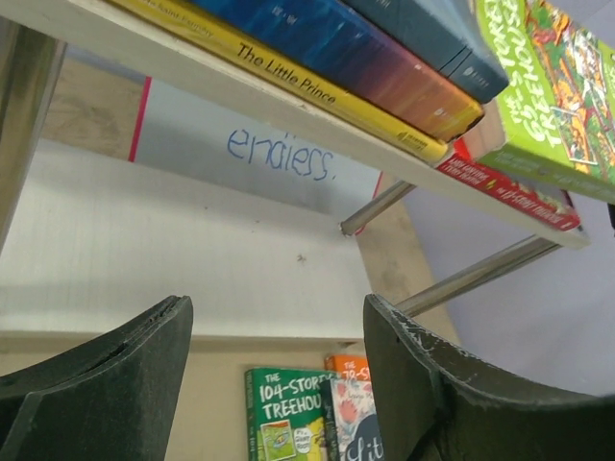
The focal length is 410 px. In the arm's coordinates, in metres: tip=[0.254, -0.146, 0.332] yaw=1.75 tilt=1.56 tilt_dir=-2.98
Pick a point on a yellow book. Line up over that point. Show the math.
Yellow book: at (406, 139)
Going straight down, the gripper lands at: (77, 451)
Gap right in the image: about 0.049 m
Gap up in the image: about 0.095 m
Image right, in the arm's axes = (cos(yaw), sin(yaw)) = (cos(1.75), sin(1.75)) = (-0.178, 0.984)
Image up, in the arm's axes = (-sin(yaw), cos(yaw)) = (-0.984, -0.178)
Move = gap right * image right + gap up * image up = 0.049 * (-0.178, 0.984) + 0.095 * (-0.984, -0.178) = (-0.102, 0.031) m
Goal = tip + move = (0.254, -0.146) + (-0.102, 0.031) = (0.152, -0.115) m
Length of the move = sqrt((-0.102)^2 + 0.031^2) = 0.107 m
Lined up before the move (within 0.02 m)? 0.107 >= 0.02, so no
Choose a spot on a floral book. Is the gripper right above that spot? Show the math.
Floral book: at (353, 429)
Going straight down, the gripper lands at: (77, 451)
Gap right in the image: about 0.292 m
Gap up in the image: about 0.068 m
Image right, in the arm's axes = (cos(yaw), sin(yaw)) = (cos(1.75), sin(1.75)) = (-0.178, 0.984)
Image up, in the arm's axes = (-sin(yaw), cos(yaw)) = (-0.984, -0.178)
Move = gap right * image right + gap up * image up = 0.292 * (-0.178, 0.984) + 0.068 * (-0.984, -0.178) = (-0.119, 0.275) m
Goal = tip + move = (0.254, -0.146) + (-0.119, 0.275) = (0.135, 0.129) m
Length of the move = sqrt((-0.119)^2 + 0.275^2) = 0.300 m
Lined up (within 0.02 m)? 0.300 >= 0.02, so no
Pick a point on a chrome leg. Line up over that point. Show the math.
Chrome leg: at (21, 53)
Going straight down, the gripper lands at: (77, 451)
Gap right in the image: about -0.109 m
Gap up in the image: about 0.061 m
Image right, in the arm's axes = (cos(yaw), sin(yaw)) = (cos(1.75), sin(1.75)) = (-0.178, 0.984)
Image up, in the arm's axes = (-sin(yaw), cos(yaw)) = (-0.984, -0.178)
Move = gap right * image right + gap up * image up = -0.109 * (-0.178, 0.984) + 0.061 * (-0.984, -0.178) = (-0.041, -0.118) m
Goal = tip + move = (0.254, -0.146) + (-0.041, -0.118) = (0.213, -0.264) m
Length of the move = sqrt((-0.041)^2 + (-0.118)^2) = 0.125 m
Lined up before the move (within 0.02 m)? 0.125 >= 0.02, so no
